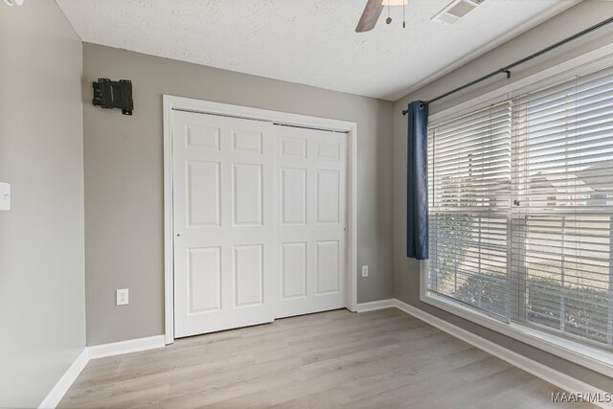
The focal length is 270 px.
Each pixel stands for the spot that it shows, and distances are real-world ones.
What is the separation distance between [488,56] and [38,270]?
343cm

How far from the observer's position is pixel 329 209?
306 cm

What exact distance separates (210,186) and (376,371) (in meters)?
2.03

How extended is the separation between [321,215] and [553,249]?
1.93 meters

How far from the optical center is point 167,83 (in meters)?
2.36

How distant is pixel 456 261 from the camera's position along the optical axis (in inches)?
101

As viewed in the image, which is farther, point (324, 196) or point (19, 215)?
point (324, 196)

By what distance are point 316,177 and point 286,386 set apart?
1.93 meters

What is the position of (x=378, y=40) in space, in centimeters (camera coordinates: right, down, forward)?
(56, -126, 209)

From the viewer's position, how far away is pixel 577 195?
5.72 feet

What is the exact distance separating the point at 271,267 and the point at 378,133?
1.98m

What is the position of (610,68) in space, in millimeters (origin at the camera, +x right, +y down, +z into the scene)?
(1793, -802, 1604)

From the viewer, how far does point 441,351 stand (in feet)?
7.32

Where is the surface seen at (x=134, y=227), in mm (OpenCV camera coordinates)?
(-1422, 190, 2250)

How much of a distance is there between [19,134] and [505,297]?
328 centimetres

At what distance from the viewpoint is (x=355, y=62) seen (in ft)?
7.94

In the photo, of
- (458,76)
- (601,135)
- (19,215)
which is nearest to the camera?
(19,215)

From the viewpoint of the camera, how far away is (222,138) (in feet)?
8.39

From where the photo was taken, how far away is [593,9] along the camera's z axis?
1650 millimetres

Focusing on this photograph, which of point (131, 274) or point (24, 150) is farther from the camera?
point (131, 274)

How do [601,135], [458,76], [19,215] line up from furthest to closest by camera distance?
[458,76], [601,135], [19,215]

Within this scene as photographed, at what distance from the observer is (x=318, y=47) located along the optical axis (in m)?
2.19

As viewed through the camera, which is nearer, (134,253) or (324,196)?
(134,253)
